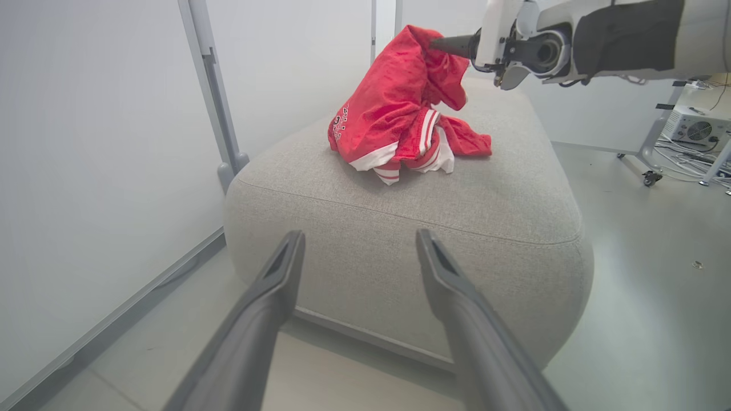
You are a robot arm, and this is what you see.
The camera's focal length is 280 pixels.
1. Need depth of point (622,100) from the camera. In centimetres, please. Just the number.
119.3
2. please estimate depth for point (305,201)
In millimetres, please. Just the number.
400
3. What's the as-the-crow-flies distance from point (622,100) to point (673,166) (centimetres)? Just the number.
39.6
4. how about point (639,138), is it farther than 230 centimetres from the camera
Nope
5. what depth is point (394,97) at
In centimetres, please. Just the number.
35.9
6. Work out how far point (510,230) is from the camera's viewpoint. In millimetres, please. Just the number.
325
